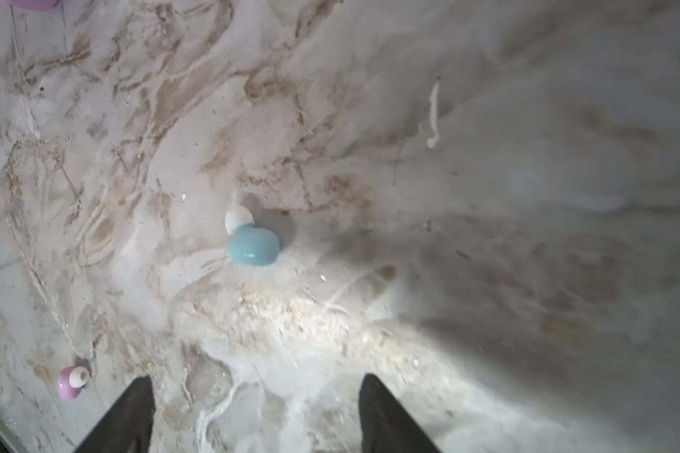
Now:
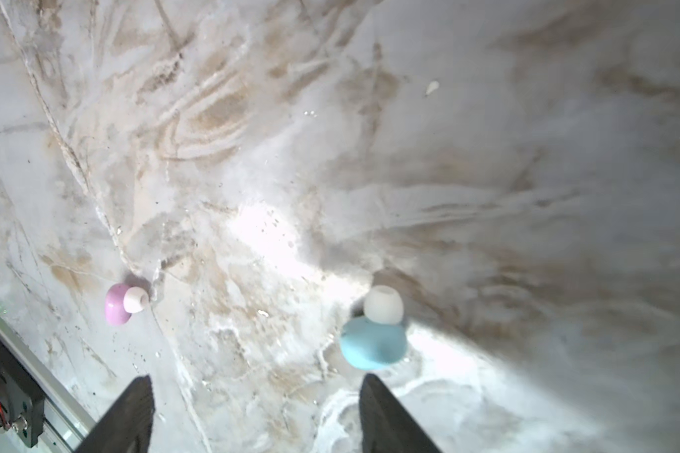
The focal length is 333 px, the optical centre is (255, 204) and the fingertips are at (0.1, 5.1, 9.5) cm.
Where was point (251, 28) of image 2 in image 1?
[106, 180]
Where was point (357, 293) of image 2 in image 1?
[188, 332]
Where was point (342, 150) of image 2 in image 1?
[159, 240]
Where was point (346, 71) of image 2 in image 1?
[149, 195]
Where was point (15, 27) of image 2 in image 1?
out of view
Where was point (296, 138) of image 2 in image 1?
[138, 238]
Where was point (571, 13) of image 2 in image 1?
[219, 151]
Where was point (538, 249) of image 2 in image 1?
[251, 277]
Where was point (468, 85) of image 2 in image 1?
[196, 193]
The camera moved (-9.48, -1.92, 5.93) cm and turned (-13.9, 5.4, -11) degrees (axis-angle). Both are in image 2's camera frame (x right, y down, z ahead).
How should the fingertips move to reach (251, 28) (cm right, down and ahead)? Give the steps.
In image 1: (106, 180)
Lens distortion: small
Corrected for the turn = (106, 180) rotated by (13.9, -5.4, 11) degrees = (72, 57)
Shift in x = 72 - 251 = -179 px
Pixels from centre = 72 - 255 = -183 px
Depth = (focal length * move right - pixels from centre * move ahead) / shift = (333 * (-9.48) - (-183) * 5.93) / (-179) = (-3156.84 - (-1085.19)) / (-179) = -2071.65 / (-179) = 11.6 cm
Right of the camera ≈ -0.2 cm
Down from the camera ≈ -5.7 cm
Offset = (right, down, depth) - fingertips = (-0.2, -5.7, 11.6) - (0.1, 5.1, 9.5) = (-0.3, -10.8, 2.1) cm
Between the fingers? no
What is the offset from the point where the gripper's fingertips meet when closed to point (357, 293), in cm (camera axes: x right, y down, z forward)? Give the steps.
In image 1: (188, 332)
Lens distortion: small
Corrected for the turn = (188, 332) rotated by (13.9, -5.4, 11) degrees = (144, 231)
Shift in x = 144 - 357 = -213 px
Pixels from centre = 144 - 255 = -111 px
Depth = (focal length * move right - pixels from centre * move ahead) / shift = (333 * (-9.48) - (-111) * 5.93) / (-213) = (-3156.84 - (-658.23)) / (-213) = -2498.61 / (-213) = 11.7 cm
Right of the camera ≈ 3.6 cm
Down from the camera ≈ 2.9 cm
Offset = (right, down, depth) - fingertips = (3.6, 2.9, 11.7) - (0.1, 5.1, 9.5) = (3.5, -2.2, 2.2) cm
Between the fingers? no
